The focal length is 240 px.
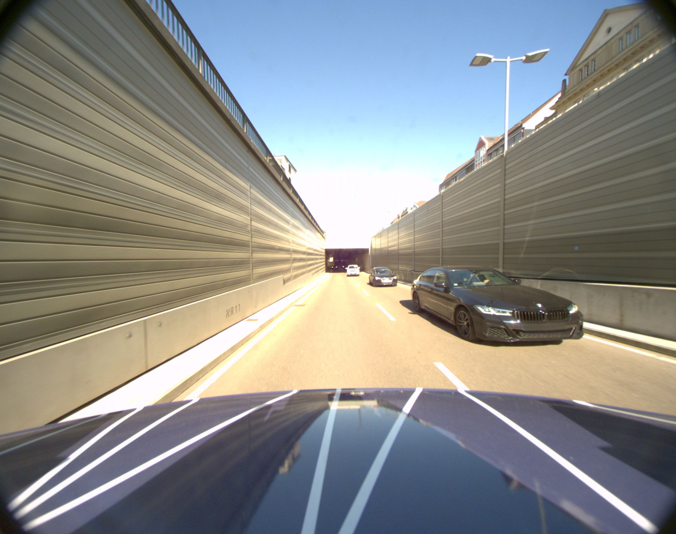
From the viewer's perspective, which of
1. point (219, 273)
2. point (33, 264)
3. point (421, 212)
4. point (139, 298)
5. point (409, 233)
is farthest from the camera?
point (409, 233)

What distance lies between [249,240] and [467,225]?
29.6 feet

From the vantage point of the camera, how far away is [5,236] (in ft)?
6.46

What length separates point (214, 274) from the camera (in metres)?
5.23

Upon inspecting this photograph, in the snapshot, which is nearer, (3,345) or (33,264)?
(3,345)

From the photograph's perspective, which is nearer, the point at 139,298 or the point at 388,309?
the point at 139,298

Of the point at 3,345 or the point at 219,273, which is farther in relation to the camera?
the point at 219,273

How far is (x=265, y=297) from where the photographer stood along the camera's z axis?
8.58 m

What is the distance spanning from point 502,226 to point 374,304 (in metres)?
5.52

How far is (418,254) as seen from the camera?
1709 cm

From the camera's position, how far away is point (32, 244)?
7.00 feet

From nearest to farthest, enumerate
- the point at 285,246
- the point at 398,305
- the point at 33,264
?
the point at 33,264, the point at 398,305, the point at 285,246

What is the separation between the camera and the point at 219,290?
17.8 ft

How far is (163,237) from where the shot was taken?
12.2 feet

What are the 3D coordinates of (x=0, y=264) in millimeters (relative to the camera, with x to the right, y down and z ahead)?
(-2756, -40, 1933)

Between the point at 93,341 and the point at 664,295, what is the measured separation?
8570 mm

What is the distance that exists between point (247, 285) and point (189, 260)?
2.75 meters

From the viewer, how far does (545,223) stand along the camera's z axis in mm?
6425

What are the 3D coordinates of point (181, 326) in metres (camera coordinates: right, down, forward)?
(-2.67, 0.96, 4.02)

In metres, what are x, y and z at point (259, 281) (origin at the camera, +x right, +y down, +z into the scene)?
(-2.69, 0.42, 8.01)

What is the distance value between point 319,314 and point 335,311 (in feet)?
2.52

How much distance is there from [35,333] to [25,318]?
0.54 feet

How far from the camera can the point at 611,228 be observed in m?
4.88
